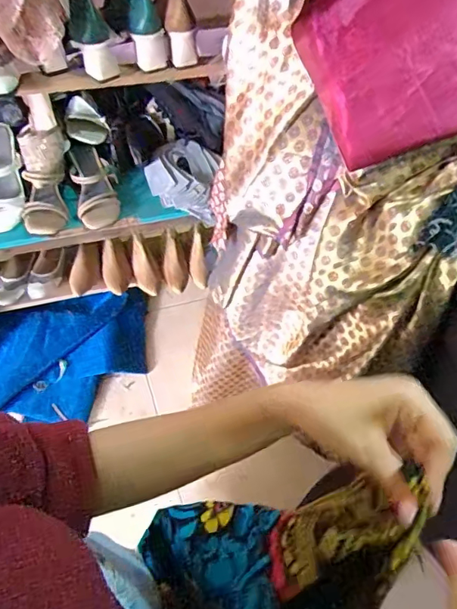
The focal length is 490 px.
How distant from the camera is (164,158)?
0.993 meters

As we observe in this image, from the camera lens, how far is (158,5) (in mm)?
863

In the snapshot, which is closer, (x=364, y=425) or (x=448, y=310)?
(x=364, y=425)

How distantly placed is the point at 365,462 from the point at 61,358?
121.5 centimetres

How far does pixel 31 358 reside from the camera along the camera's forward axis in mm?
1355

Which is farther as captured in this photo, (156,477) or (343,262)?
(343,262)

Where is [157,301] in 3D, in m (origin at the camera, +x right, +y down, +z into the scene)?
(-0.229, -0.011, 1.564)

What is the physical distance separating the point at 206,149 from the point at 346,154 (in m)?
0.531

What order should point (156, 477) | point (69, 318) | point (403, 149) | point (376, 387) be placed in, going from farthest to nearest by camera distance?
1. point (69, 318)
2. point (403, 149)
3. point (156, 477)
4. point (376, 387)

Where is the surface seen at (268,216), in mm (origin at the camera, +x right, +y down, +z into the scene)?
(60, -132, 729)

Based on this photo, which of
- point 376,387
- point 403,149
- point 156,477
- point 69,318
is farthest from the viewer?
point 69,318

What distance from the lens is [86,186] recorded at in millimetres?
970

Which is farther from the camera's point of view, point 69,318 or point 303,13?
point 69,318

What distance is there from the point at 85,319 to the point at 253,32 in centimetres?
94.7

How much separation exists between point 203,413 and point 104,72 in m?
0.739

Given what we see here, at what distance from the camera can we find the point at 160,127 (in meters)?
1.089

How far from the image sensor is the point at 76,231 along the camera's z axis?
98.2 centimetres

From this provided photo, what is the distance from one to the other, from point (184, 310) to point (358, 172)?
103.9 cm

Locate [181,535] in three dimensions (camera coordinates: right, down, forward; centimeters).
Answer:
(-4.9, 24.4, 51.1)

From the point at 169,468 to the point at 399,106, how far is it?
19.54 inches

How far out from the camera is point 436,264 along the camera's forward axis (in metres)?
0.653

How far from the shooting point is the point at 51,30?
72.8 centimetres

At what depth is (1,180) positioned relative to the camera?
938 millimetres
